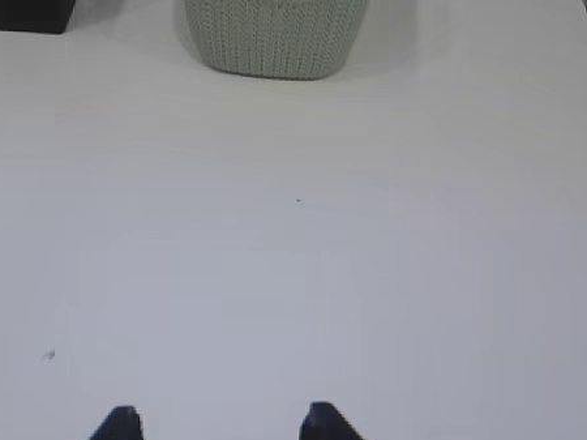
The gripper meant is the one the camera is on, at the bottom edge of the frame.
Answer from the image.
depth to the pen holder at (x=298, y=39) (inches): 19.2
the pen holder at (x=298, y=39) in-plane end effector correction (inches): right: 2.7, then up: 1.7
